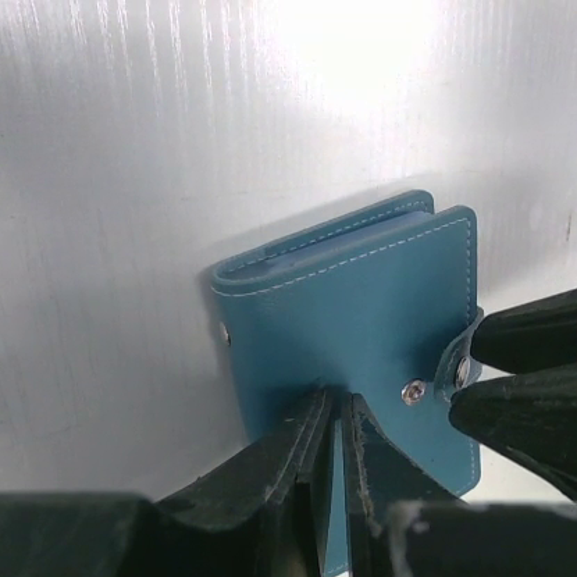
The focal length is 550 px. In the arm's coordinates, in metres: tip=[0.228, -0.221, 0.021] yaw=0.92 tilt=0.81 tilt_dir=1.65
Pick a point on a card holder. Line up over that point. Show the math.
Card holder: pixel (359, 305)
Spot straight below the gripper: (296, 378)
Gap right in the image ~ 0.011 m
Gap up in the image ~ 0.025 m
Image right, in the arm's axes = (cos(yaw), sin(yaw)) = (cos(0.92), sin(0.92)) = (0.606, 0.796)
Image up, in the arm's axes = (-sin(yaw), cos(yaw)) = (-0.796, 0.606)
Move = gap right * image right + gap up * image up = 0.011 * (0.606, 0.796) + 0.025 * (-0.796, 0.606) = (-0.013, 0.024) m
Goal = tip + move = (0.228, -0.221) + (-0.013, 0.024) = (0.215, -0.197) m
Distance to move = sqrt((-0.013)**2 + 0.024**2) = 0.027 m
Lined up before the move (within 0.02 m)? 0.027 >= 0.02, so no
